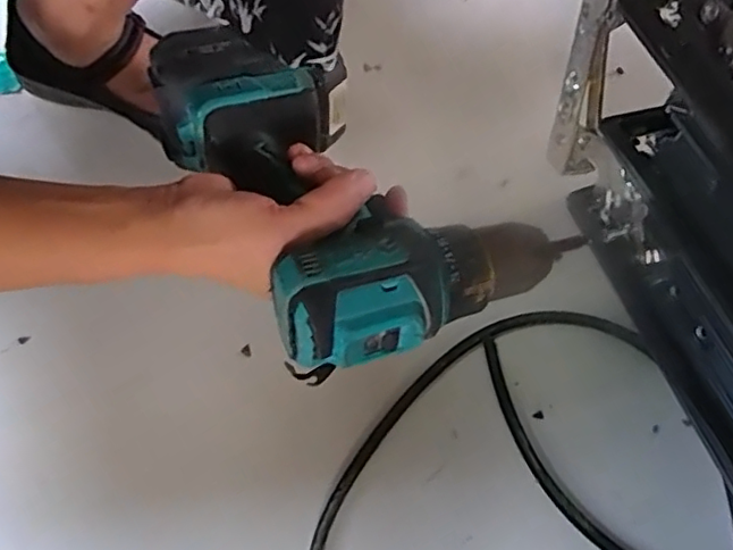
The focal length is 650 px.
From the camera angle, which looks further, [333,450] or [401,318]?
[333,450]

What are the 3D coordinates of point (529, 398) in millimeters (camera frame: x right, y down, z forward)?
(108, 82, 434)

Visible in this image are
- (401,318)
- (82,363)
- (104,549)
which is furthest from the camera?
(82,363)

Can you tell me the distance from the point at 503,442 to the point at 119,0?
392 millimetres

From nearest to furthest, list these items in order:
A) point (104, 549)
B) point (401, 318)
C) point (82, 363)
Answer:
1. point (401, 318)
2. point (104, 549)
3. point (82, 363)

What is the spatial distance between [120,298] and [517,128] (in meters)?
0.353

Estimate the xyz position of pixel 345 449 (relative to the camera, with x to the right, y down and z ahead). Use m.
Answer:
(-0.013, 0.110, 0.412)

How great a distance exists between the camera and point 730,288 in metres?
0.296

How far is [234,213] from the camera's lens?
0.313 metres

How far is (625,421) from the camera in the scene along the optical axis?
16.92 inches

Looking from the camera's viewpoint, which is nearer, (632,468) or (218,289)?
(632,468)

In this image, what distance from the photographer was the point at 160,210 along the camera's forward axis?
1.047 ft

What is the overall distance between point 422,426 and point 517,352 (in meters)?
0.084

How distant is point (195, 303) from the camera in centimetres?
45.7

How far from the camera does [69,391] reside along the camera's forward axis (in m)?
0.435

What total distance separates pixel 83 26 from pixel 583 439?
1.458ft

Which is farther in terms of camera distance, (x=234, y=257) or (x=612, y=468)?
(x=612, y=468)

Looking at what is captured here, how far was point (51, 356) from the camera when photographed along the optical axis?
44.6cm

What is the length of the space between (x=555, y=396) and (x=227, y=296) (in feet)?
0.771

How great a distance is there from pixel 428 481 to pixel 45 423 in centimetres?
25.0

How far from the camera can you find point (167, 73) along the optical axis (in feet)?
1.290

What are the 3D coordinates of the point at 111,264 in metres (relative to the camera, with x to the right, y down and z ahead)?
(-0.122, -0.005, 0.312)

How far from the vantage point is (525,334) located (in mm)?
452
